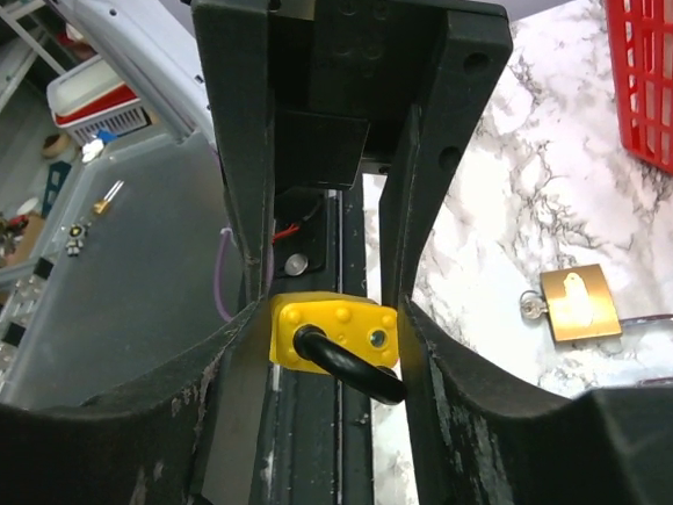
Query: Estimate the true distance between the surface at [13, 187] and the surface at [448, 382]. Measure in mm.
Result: 2958
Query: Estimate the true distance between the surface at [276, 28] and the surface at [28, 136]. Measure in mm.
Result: 3031
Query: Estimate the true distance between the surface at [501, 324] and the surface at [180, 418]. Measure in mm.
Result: 382
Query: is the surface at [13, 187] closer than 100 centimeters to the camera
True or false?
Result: false
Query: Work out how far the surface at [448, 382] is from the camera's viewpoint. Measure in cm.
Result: 7.9
